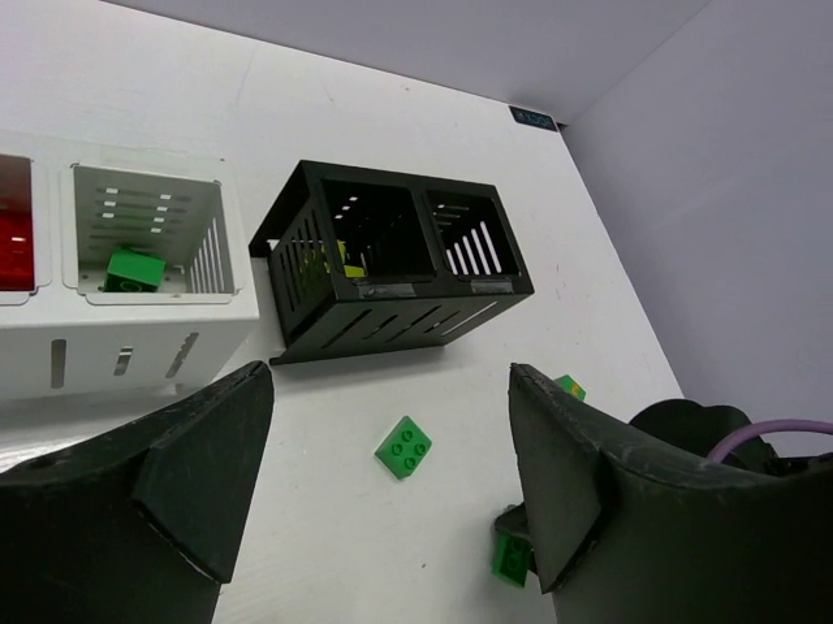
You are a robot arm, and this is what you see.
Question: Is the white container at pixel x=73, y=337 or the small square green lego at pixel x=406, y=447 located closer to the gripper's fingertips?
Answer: white container

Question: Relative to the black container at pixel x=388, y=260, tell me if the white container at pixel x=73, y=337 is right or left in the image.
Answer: left

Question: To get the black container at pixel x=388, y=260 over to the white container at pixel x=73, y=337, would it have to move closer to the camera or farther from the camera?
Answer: closer

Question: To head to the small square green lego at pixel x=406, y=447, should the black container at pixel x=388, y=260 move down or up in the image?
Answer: down

